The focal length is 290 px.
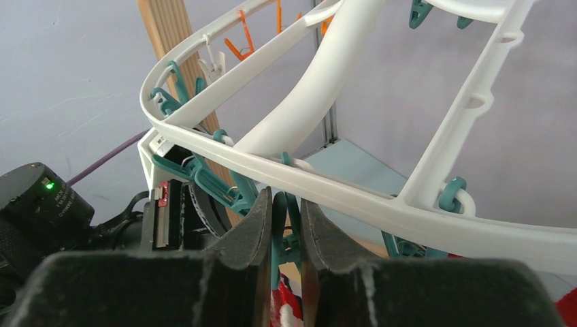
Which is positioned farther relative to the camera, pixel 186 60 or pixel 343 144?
pixel 343 144

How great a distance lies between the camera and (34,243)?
0.651 ft

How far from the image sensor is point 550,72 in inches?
14.54

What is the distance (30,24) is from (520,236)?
0.64 m

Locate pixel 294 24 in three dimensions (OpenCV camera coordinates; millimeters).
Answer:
(3, -120, 254)

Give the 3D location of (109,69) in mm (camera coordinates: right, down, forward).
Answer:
(-330, -170, 527)

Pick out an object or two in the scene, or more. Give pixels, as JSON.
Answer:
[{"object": "teal clothespin", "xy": [280, 225]}]

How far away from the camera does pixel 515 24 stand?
17.0 cm

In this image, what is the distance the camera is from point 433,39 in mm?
487

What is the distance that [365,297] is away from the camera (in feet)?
0.10

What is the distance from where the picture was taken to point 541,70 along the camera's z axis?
14.80 inches

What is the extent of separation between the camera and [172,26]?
310 mm

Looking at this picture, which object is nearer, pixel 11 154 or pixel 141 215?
pixel 141 215

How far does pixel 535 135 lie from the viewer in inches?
16.39

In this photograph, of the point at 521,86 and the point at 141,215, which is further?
the point at 521,86

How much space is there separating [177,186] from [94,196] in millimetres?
529

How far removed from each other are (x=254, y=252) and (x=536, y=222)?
0.57 m

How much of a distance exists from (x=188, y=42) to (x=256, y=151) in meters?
0.21
